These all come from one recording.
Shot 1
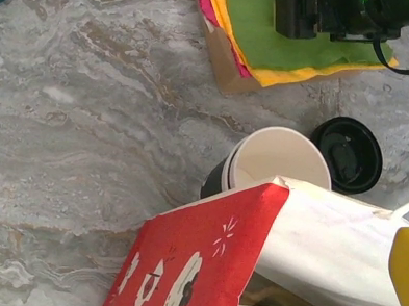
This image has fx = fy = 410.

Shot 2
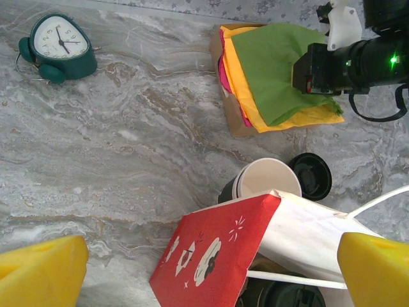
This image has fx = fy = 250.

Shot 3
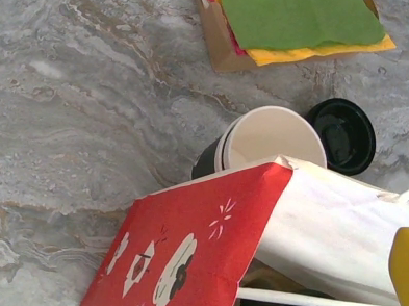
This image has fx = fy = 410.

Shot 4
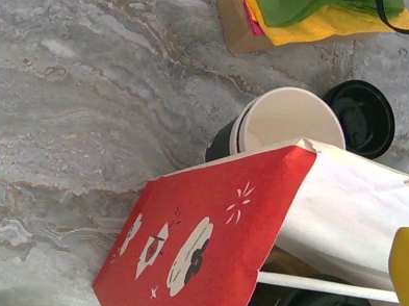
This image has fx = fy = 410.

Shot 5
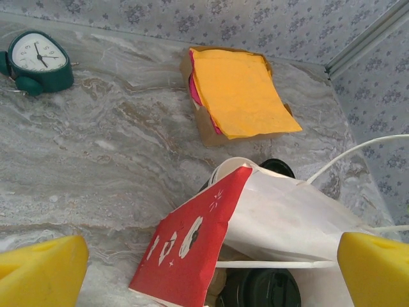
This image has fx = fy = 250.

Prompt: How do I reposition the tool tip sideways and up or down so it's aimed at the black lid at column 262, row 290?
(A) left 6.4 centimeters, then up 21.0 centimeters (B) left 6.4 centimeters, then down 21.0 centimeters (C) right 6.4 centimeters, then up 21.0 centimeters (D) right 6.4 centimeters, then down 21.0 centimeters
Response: D

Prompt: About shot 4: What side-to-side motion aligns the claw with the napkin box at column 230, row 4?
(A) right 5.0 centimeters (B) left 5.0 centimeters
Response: A

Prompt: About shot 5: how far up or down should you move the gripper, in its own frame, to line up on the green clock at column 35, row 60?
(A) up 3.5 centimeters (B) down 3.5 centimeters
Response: A

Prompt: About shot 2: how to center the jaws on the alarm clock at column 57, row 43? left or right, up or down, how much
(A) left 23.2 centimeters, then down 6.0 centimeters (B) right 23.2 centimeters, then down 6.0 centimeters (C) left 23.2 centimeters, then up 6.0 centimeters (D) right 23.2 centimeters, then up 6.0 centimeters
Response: C

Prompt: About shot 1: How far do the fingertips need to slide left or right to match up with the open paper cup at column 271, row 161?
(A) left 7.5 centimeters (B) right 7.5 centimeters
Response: B

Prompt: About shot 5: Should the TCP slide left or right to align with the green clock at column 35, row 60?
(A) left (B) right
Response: A

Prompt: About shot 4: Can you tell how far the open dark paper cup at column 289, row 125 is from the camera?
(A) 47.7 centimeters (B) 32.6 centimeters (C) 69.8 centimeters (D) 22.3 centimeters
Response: B

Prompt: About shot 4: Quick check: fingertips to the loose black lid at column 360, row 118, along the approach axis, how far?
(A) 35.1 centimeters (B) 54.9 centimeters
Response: A

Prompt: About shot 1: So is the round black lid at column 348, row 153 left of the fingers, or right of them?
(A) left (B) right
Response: B

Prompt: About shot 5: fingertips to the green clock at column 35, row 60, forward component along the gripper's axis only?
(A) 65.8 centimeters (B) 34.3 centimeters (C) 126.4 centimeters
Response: B

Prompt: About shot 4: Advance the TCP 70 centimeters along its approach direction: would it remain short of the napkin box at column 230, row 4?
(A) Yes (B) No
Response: B

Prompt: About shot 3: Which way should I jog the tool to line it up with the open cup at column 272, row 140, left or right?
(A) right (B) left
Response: A

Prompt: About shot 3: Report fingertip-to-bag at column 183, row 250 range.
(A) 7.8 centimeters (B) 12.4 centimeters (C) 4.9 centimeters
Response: B

